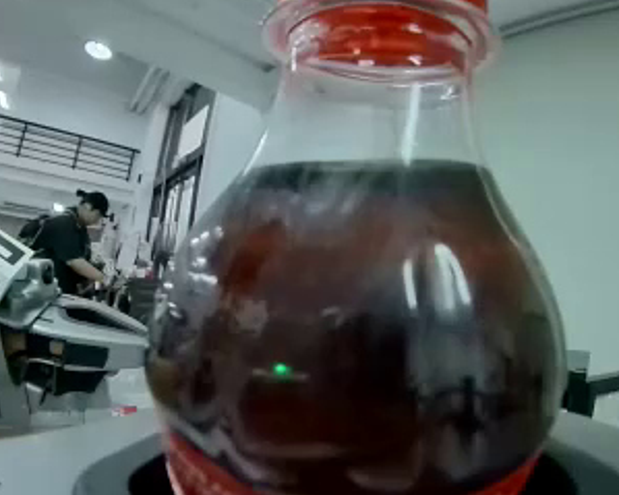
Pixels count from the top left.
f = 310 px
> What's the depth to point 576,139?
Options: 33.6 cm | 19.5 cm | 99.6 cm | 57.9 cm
99.6 cm
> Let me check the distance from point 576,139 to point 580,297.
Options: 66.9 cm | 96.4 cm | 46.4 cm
66.9 cm
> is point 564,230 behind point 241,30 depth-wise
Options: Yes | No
No
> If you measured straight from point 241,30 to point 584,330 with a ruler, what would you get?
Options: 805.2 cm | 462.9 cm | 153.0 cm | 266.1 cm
266.1 cm
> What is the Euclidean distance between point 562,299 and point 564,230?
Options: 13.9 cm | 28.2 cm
28.2 cm
